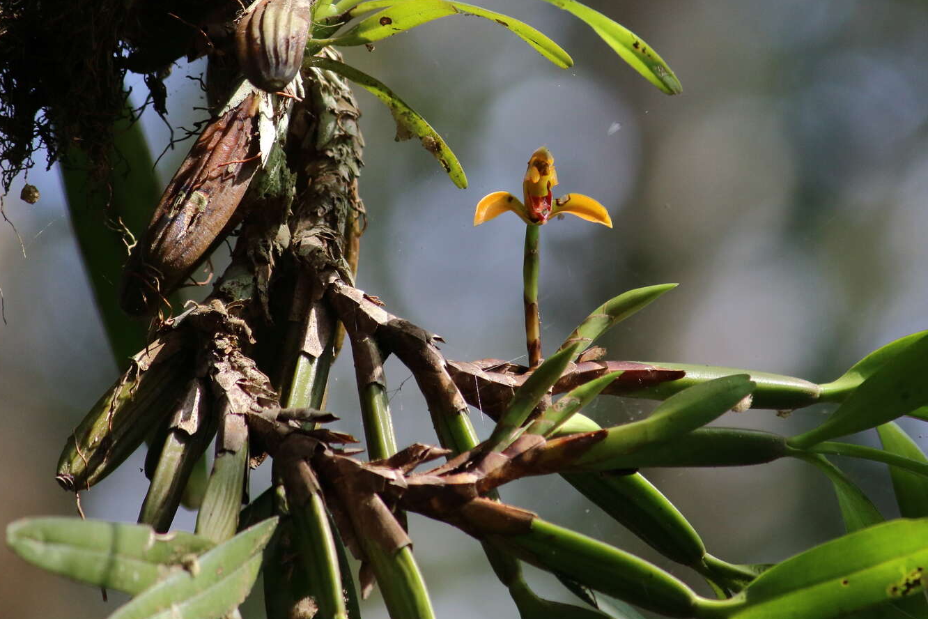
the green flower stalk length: 5.6 cm
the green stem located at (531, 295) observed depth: 26.7 cm
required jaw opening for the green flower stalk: 3.5 cm
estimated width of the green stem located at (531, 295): 0.3 cm
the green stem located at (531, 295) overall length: 3.6 cm
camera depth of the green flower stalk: 27.0 cm
